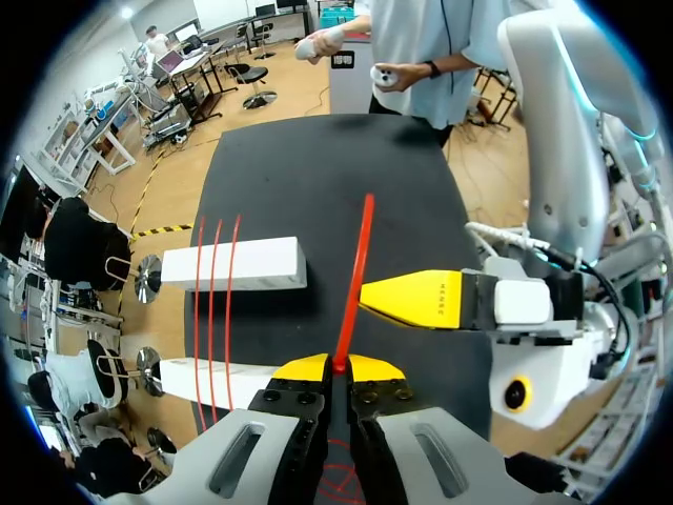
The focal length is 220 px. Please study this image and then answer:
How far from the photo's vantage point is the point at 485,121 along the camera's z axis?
70.43 inches

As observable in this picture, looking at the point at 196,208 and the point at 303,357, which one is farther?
the point at 196,208

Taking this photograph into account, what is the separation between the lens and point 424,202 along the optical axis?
50.0cm

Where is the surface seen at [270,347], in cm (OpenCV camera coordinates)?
(-13.8, 17.1, 39.7)

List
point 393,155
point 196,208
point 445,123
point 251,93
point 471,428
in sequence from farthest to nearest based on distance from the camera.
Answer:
1. point 251,93
2. point 196,208
3. point 445,123
4. point 393,155
5. point 471,428

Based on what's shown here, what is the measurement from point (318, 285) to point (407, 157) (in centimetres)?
41.6

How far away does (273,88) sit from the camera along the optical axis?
74.46 inches

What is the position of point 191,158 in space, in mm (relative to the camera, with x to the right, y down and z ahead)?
(-1396, -951, 1578)

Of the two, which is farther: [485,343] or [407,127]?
[407,127]

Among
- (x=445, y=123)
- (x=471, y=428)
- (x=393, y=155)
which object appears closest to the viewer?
(x=471, y=428)

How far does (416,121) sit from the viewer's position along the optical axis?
0.60 meters

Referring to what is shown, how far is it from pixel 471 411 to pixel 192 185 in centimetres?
212.2

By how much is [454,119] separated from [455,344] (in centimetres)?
73.0

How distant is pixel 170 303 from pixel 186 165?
1250 millimetres

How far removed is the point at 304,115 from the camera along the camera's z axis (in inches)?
67.15

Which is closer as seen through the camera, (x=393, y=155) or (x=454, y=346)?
(x=454, y=346)

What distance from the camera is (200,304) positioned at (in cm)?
41.8

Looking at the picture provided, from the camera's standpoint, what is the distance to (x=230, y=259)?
33.4 centimetres

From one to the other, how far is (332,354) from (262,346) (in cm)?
14.0

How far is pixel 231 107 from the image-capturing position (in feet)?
5.90

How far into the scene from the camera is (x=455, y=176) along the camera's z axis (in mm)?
1492

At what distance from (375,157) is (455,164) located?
139.6cm

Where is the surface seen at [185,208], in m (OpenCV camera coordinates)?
(-1.224, -0.403, 1.408)
